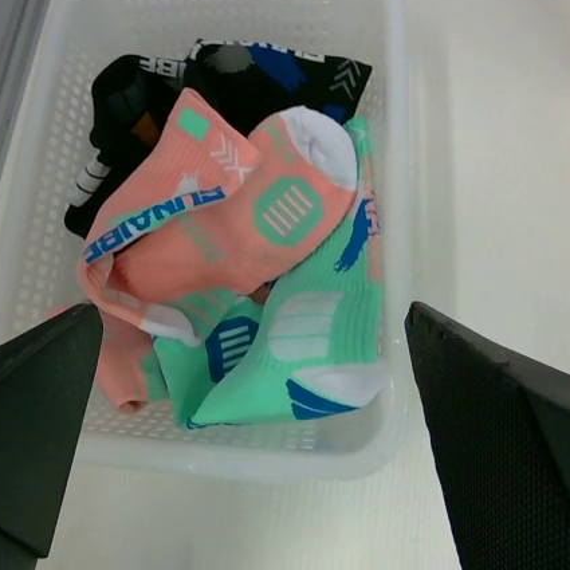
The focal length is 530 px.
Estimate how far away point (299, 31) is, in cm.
42.0
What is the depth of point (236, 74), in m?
0.366
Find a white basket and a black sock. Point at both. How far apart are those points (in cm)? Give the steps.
White basket: pixel (322, 7), depth ≈ 39.8 cm
Black sock: pixel (251, 81), depth ≈ 37.1 cm
Difference in the image plane ≈ 8.5 cm
Depth difference = 39.8 - 37.1 = 2.7 cm
Straight-line distance = √(difference in the image plane² + depth difference²) = √(8.5² + 2.7²) = 8.9 cm
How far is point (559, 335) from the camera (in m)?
0.383
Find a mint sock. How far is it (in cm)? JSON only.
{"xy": [310, 365], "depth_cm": 28.8}
